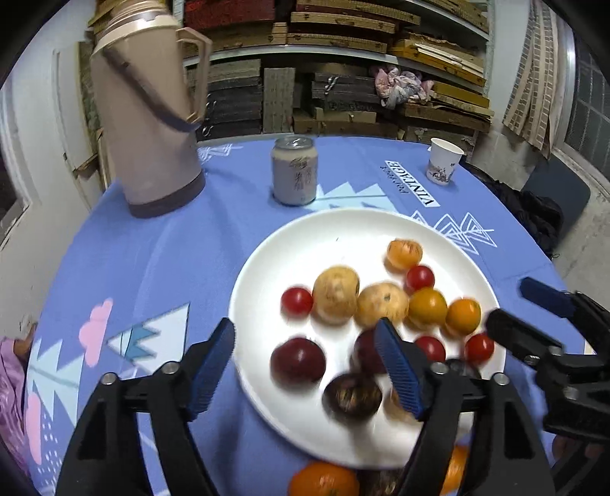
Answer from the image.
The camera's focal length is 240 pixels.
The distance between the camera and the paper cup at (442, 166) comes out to 379 millimeters.
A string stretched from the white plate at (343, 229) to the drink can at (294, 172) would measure 101 millimeters.
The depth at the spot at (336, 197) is 351 millimeters.
